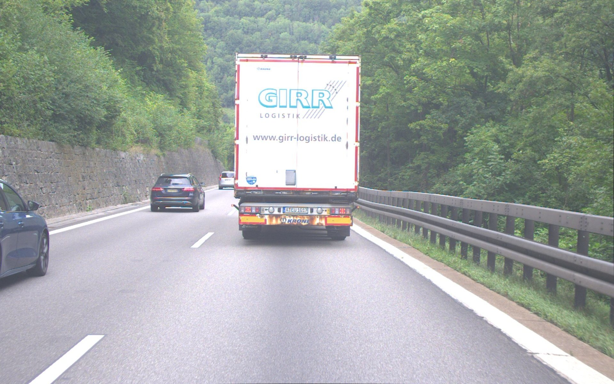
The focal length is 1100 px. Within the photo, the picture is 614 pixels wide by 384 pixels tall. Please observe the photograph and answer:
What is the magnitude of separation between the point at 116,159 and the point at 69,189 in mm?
11204

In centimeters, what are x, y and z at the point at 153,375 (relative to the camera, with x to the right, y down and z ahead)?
(-116, 143, 842)

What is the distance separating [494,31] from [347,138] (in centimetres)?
2994

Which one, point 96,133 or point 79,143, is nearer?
point 79,143

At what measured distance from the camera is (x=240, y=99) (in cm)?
2173

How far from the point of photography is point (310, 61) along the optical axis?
855 inches

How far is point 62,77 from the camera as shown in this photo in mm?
33594

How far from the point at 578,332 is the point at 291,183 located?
11420 millimetres

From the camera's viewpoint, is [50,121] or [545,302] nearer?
[545,302]

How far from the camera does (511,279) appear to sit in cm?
1611

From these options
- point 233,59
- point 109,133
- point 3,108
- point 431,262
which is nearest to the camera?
point 431,262

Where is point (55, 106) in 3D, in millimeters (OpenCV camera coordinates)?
(-7806, -2542, 34225)

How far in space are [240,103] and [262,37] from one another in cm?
135

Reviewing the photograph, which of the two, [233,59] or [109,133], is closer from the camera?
[233,59]

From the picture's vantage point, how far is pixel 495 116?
5172 cm

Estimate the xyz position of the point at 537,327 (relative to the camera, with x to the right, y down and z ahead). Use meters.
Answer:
(2.42, 1.43, 11.38)

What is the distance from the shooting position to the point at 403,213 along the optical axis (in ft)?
97.6

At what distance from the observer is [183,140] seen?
7138 centimetres

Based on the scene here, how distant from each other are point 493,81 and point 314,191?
33851 millimetres

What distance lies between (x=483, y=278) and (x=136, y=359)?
8.28 m

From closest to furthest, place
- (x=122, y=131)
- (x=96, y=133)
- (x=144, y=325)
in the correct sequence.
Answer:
(x=144, y=325) → (x=96, y=133) → (x=122, y=131)

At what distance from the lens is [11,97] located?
29840mm

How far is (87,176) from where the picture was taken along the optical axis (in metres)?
38.5
